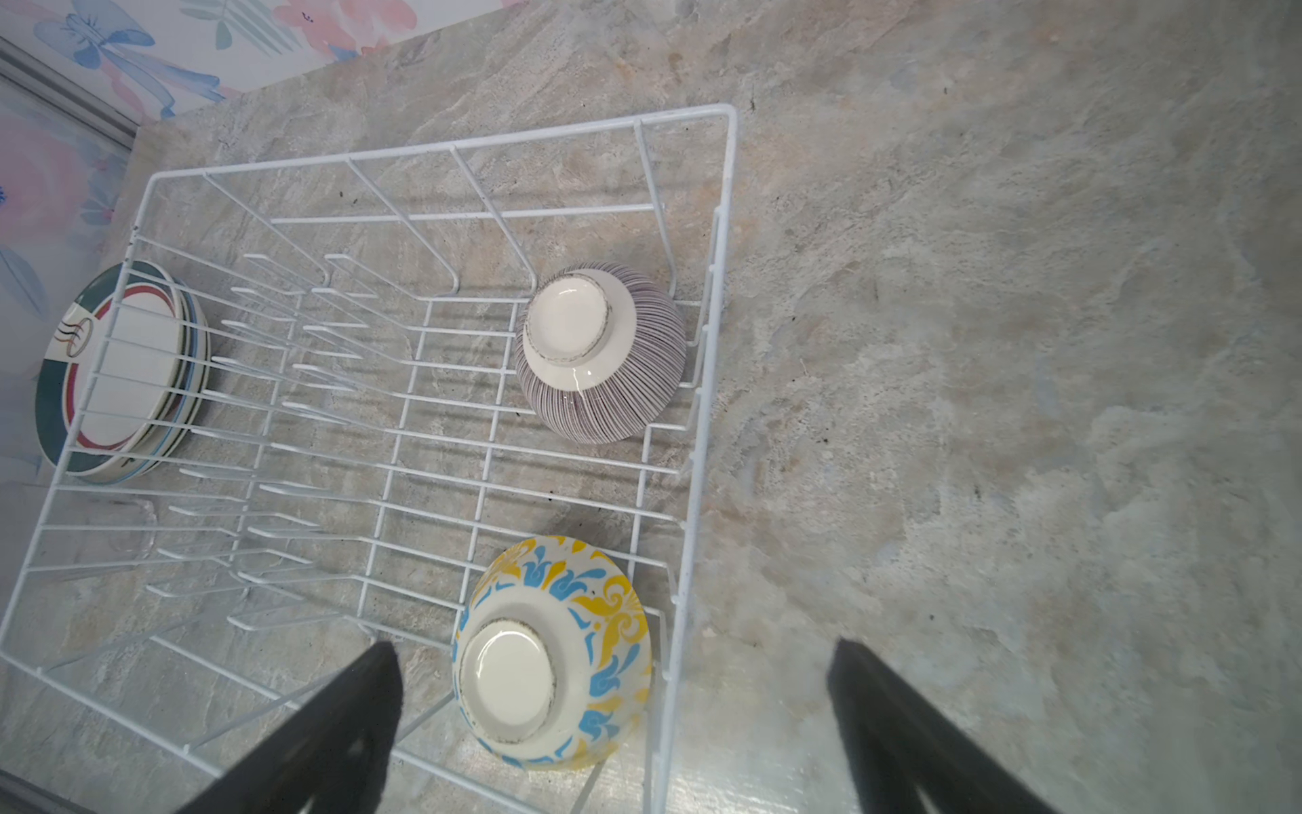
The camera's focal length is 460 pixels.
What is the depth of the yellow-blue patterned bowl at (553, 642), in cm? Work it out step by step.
Real size: about 10.6 cm
Edges: (453, 652), (651, 652)
Size in the image = 651 - 453 = 198 px
Distance = focal length * real size / size in the image = 460 * 10.6 / 198 = 24.6 cm
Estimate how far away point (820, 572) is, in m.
0.261
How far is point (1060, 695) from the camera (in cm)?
21.9
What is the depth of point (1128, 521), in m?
0.224
